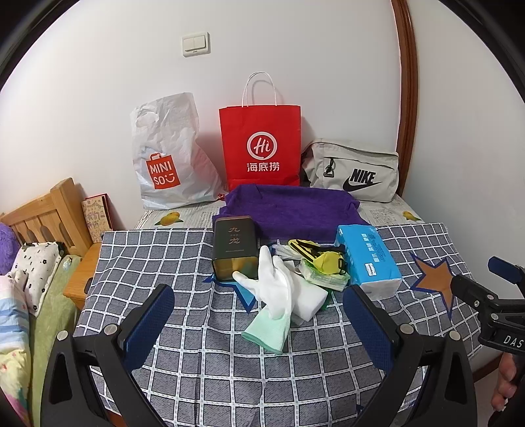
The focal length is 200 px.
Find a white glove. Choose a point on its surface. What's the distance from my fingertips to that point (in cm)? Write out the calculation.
Where the fingertips would meet: at (258, 280), depth ≈ 13.1 cm
White glove: at (274, 286), depth ≈ 28.3 cm
Forward = object depth - fingertip depth = 28.3 - 13.1 = 15.2 cm
Right of the fingertips ≈ 2.3 cm
Down from the fingertips ≈ 5.0 cm
Straight-line distance = √(forward² + right² + down²) = √(15.2² + 2.3² + 5.0²) = 16.2 cm
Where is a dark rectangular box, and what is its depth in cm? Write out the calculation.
Pixel: (236, 252)
Edge pixels: (213, 250), (257, 247)
Size in the image = √((257 - 213)² + (250 - 247)²) = 44 px
Real size ≈ 7.7 cm
Depth = focal length · real size / size in the image = 200 · 7.7 / 44 = 35.0 cm
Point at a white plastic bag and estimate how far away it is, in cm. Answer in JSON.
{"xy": [176, 174], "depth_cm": 48.8}
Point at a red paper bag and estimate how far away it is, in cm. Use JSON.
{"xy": [261, 137], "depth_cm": 52.7}
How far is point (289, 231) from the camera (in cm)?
43.2
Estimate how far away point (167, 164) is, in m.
0.466
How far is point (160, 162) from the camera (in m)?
0.460
